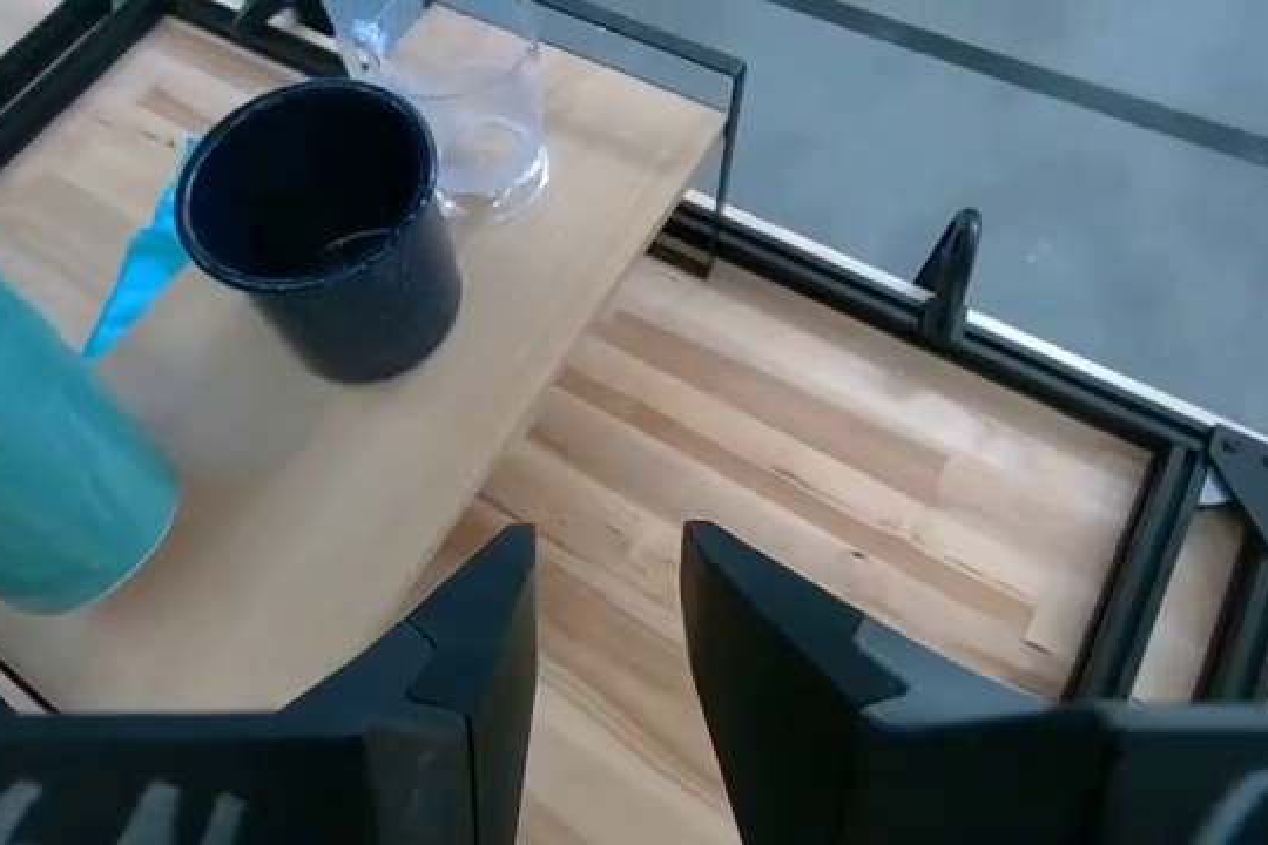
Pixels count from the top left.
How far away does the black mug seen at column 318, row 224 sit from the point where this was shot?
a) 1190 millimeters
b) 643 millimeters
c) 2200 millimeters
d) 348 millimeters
d) 348 millimeters

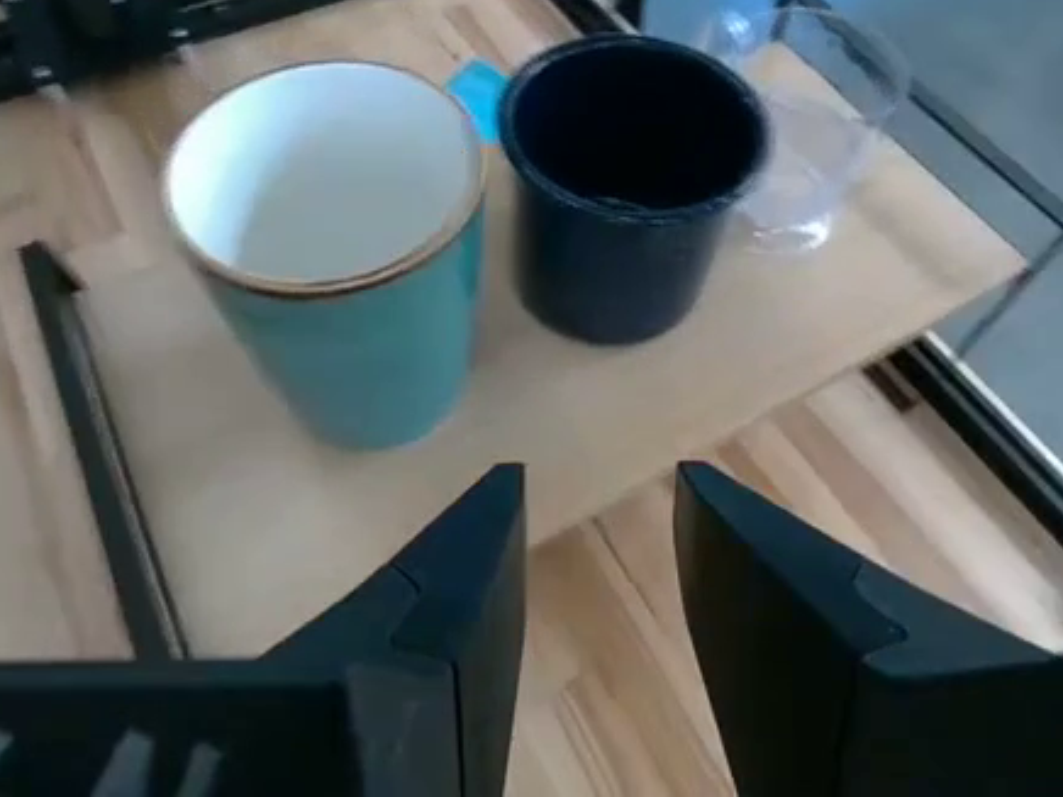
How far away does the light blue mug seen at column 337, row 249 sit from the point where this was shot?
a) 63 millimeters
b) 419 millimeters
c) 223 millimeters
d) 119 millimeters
c) 223 millimeters

